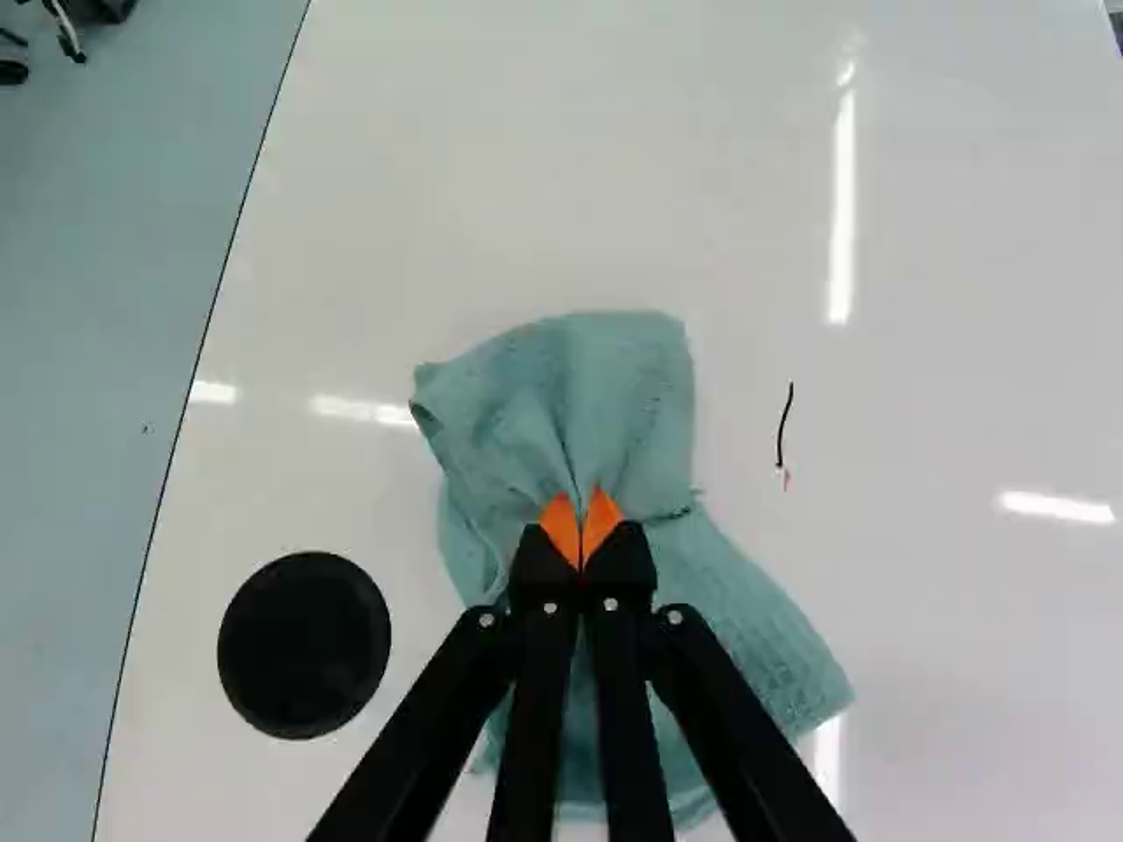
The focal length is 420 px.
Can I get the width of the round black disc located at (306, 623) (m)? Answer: Somewhere near 0.088 m.
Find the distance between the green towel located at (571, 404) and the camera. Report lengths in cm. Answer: Roughly 19.9 cm.
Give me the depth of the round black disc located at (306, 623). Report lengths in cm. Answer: Maybe 21.1 cm.
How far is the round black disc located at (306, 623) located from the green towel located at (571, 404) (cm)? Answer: About 17.5 cm apart.
